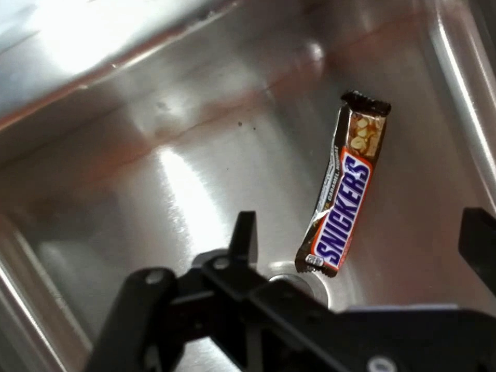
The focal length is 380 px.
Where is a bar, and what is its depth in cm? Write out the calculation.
Location: (346, 190)
Edge pixels: (319, 270), (368, 97)
Span in pixels = √((368 − 319)² + (270 − 97)²) = 180 px
True span ≈ 12.2 cm
Distance from the camera = focal length × true span / span in pixels = 380 × 12.2 / 180 = 25.8 cm
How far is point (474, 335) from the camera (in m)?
0.084
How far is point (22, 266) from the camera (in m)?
0.286
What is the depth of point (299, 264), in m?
0.267
